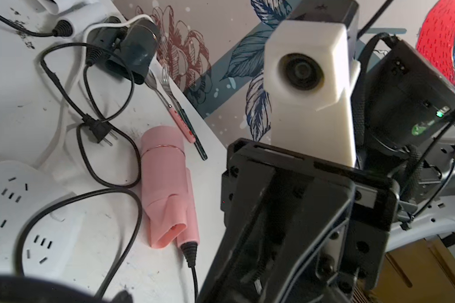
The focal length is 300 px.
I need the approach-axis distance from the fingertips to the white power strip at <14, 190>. 16.0 centimeters
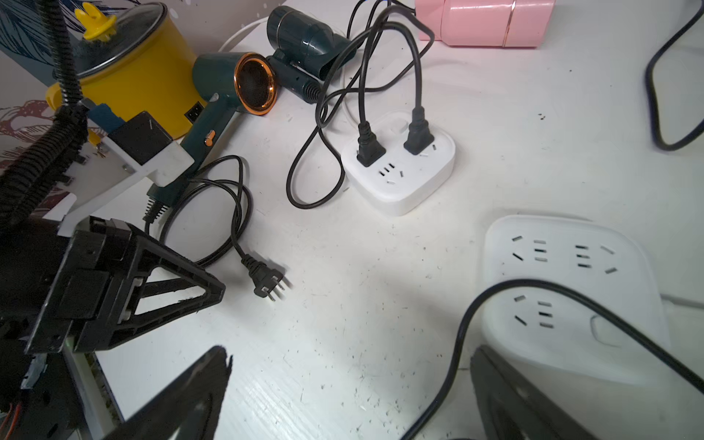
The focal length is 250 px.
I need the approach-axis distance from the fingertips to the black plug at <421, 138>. 17.8 centimeters
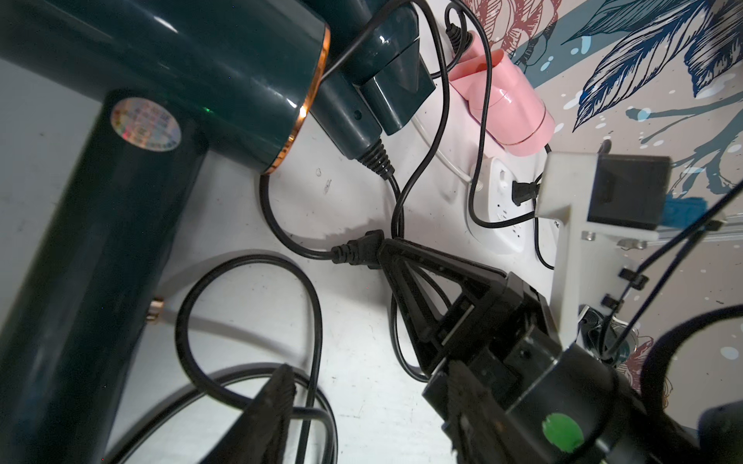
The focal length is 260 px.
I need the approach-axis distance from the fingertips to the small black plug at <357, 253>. 9.2 centimeters
